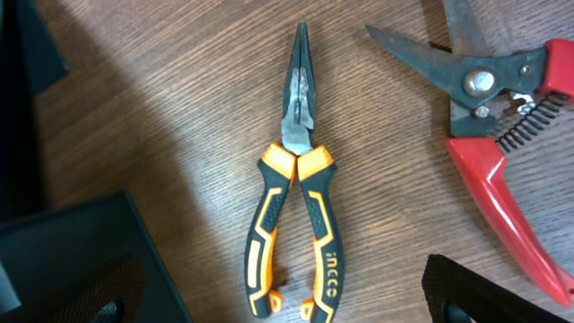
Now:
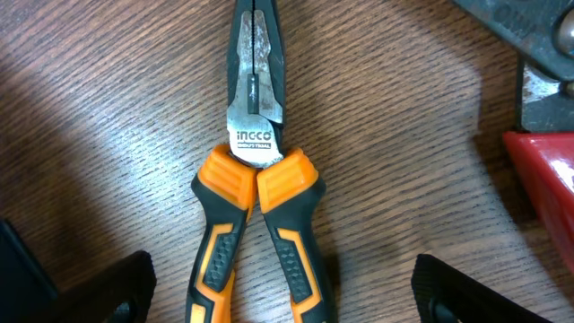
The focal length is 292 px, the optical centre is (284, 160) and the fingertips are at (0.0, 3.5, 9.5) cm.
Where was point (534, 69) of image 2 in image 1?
[455, 102]
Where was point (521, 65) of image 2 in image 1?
[449, 99]
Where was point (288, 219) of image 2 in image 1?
[315, 185]
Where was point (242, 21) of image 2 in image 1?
[293, 72]
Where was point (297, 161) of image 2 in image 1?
[321, 150]
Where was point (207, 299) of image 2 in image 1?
[262, 237]
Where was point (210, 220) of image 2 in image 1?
[267, 185]
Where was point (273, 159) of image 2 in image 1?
[307, 150]
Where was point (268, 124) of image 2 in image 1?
[305, 129]
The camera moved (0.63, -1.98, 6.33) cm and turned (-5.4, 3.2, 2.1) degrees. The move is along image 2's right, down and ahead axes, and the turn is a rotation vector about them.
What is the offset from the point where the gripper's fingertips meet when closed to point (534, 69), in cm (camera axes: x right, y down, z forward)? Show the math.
Same point in image 1: (455, 102)
Lens distortion: small
Without the rotation = (455, 102) rotated by (5.4, -3.2, -2.1) degrees = (435, 69)
Parallax in x = 435 − 534 = -99 px
Pixels from centre = 435 − 284 = 151 px
Depth = (focal length × move right − pixels from centre × move ahead) ÷ parallax = (292 × 0.63 − 151 × 6.33) ÷ (-99) = (183.96 − 955.83) ÷ (-99) = -771.87 ÷ (-99) = 7.8 cm
Right of the camera = (x − centre x) × depth ÷ focal length = (534 − 284) × 7.8 ÷ 292 = 6.7 cm
Down from the camera = (y − centre y) × depth ÷ focal length = (69 − 160) × 7.8 ÷ 292 = -2.4 cm
From the fingertips = (right, down, depth) − fingertips = (6.7, -2.4, 7.8) − (0.0, 3.5, 9.5) = (6.7, -5.9, -1.7) cm
Between the fingers? no
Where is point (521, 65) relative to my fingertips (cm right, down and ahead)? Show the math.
Same point in image 1: (449, 99)
Lens distortion: small
Without the rotation = (449, 99) rotated by (5.4, -3.2, -2.1) degrees = (429, 66)
Parallax in x = 429 − 521 = -92 px
Pixels from centre = 429 − 284 = 145 px
Depth = (focal length × move right − pixels from centre × move ahead) ÷ parallax = (292 × 0.63 − 145 × 6.33) ÷ (-92) = (183.96 − 917.85) ÷ (-92) = -733.89 ÷ (-92) = 8.0 cm
Right of the camera = (x − centre x) × depth ÷ focal length = (521 − 284) × 8.0 ÷ 292 = 6.5 cm
Down from the camera = (y − centre y) × depth ÷ focal length = (65 − 160) × 8.0 ÷ 292 = -2.6 cm
From the fingertips = (right, down, depth) − fingertips = (6.5, -2.6, 8.0) − (0.0, 3.5, 9.5) = (6.5, -6.1, -1.5) cm
Between the fingers? no
